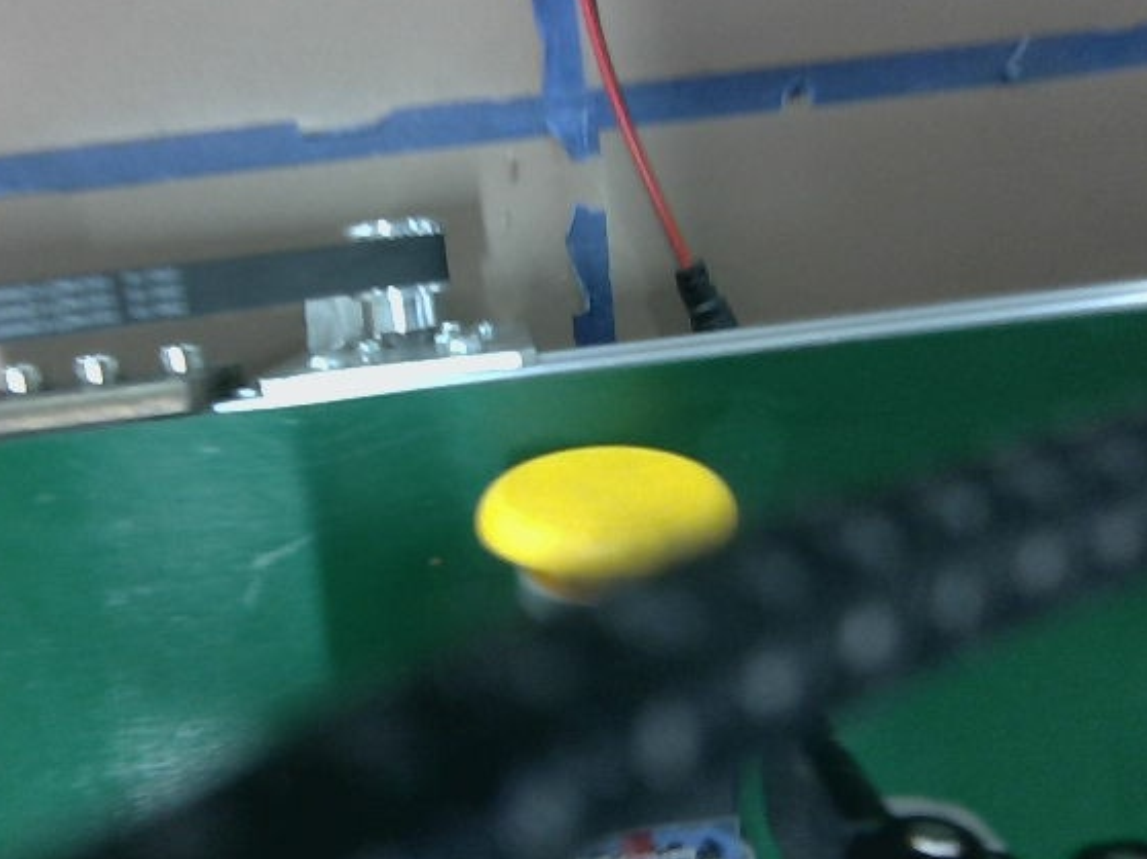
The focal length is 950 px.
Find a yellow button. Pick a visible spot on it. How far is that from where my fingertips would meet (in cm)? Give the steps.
Where the fingertips would meet: at (579, 746), depth ≈ 16.0 cm
Yellow button: at (588, 518), depth ≈ 15.4 cm
Ahead = object depth - fingertip depth = 15.4 - 16.0 = -0.6 cm
Right of the fingertips ≈ 0.1 cm
Down from the fingertips ≈ -3.9 cm
Distance = √(ahead² + right² + down²) = √((-0.6)² + 0.1² + (-3.9)²) = 3.9 cm
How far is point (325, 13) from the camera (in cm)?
21.7
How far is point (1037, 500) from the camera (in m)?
0.151
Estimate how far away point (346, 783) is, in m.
0.115
